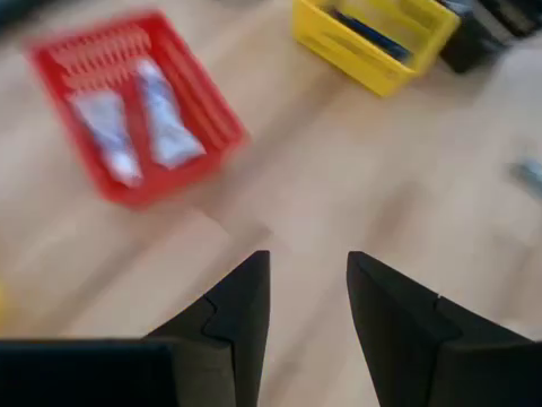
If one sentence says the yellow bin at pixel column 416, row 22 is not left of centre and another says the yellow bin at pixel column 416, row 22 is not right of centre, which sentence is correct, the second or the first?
The first.
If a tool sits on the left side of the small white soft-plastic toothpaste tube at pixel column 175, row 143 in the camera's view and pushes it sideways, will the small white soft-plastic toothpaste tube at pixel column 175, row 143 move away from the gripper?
No.
